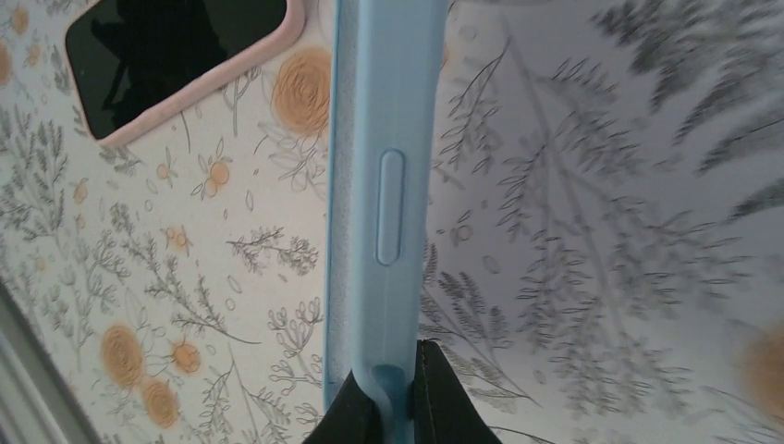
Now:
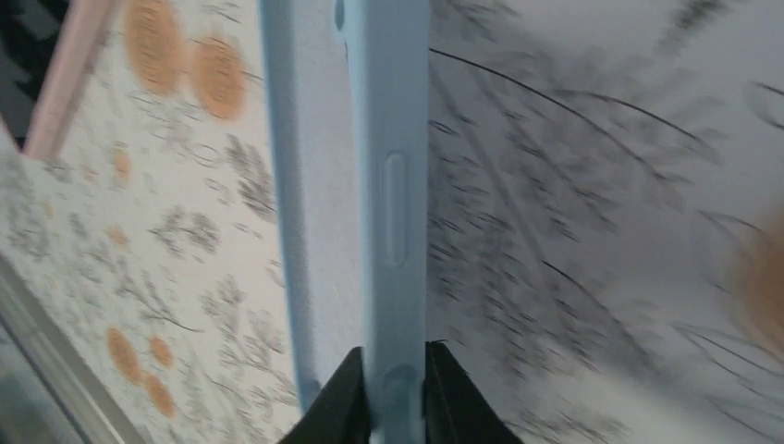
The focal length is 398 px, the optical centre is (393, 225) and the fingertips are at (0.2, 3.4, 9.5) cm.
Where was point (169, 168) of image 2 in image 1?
[281, 193]
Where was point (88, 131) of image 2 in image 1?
[185, 136]
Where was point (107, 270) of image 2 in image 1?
[143, 267]
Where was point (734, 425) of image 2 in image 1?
out of view
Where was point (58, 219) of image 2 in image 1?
[92, 205]
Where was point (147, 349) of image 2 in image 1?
[165, 352]
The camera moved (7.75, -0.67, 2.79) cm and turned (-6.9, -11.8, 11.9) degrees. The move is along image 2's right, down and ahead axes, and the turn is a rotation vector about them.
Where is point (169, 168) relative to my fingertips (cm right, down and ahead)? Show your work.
Match in image 1: (281, 193)
Lens distortion: small
Without the rotation = (281, 193) rotated by (6.9, 11.8, -11.9) degrees = (355, 161)
Parallax in x = 355 - 169 = 186 px
Pixels from centre = 355 - 393 = -38 px
Depth = (focal length * move right - pixels from centre * move ahead) / parallax = (398 * 7.75 - (-38) * 2.79) / 186 = (3084.5 - (-106.02)) / 186 = 3190.52 / 186 = 17.2 cm
Right of the camera = (x - centre x) * depth / focal length = (169 - 393) * 17.2 / 398 = -9.7 cm
Down from the camera = (y - centre y) * depth / focal length = (168 - 225) * 17.2 / 398 = -2.5 cm
Offset = (right, down, depth) - fingertips = (-9.7, -2.5, 17.2) - (0.2, 3.4, 9.5) = (-9.9, -5.9, 7.7) cm
Between the fingers? no
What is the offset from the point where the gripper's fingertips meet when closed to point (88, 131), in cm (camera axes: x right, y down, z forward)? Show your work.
Match in image 1: (185, 136)
Lens distortion: small
Without the rotation = (185, 136) rotated by (6.9, 11.8, -11.9) degrees = (259, 129)
Parallax in x = 259 - 88 = 171 px
Pixels from centre = 259 - 393 = -134 px
Depth = (focal length * move right - pixels from centre * move ahead) / parallax = (398 * 7.75 - (-134) * 2.79) / 171 = (3084.5 - (-373.86)) / 171 = 3458.36 / 171 = 20.2 cm
Right of the camera ~ -15.7 cm
Down from the camera ~ -4.8 cm
Offset = (right, down, depth) - fingertips = (-15.7, -4.8, 20.2) - (0.2, 3.4, 9.5) = (-15.9, -8.2, 10.7) cm
Between the fingers? no
